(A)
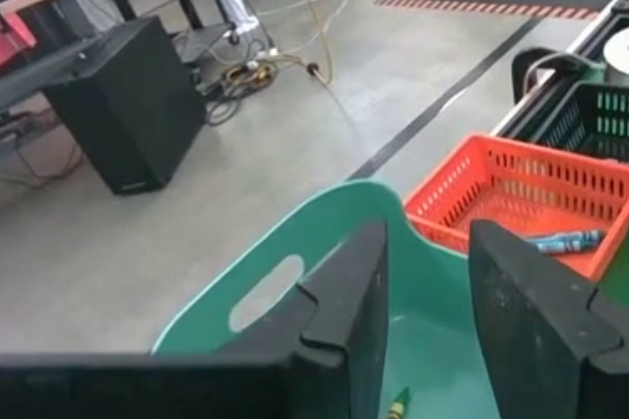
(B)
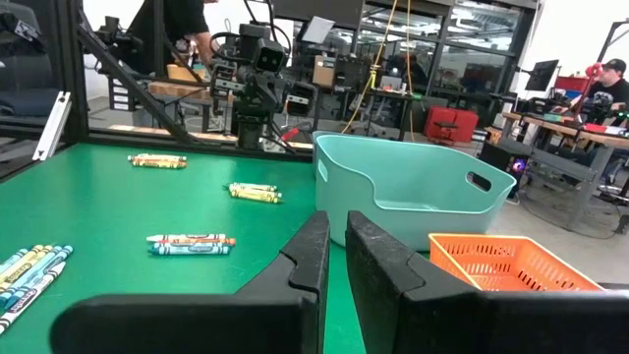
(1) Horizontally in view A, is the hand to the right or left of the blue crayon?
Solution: Left
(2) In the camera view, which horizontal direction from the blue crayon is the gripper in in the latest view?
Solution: Right
